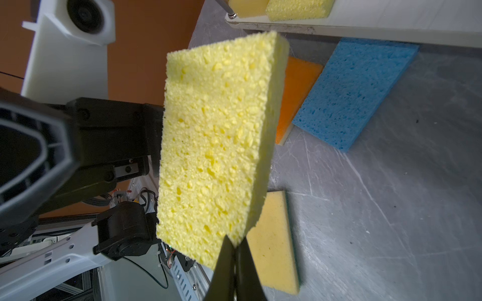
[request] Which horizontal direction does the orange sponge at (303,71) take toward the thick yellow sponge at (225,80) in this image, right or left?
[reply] left
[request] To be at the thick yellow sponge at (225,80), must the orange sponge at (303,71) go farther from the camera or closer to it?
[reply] closer
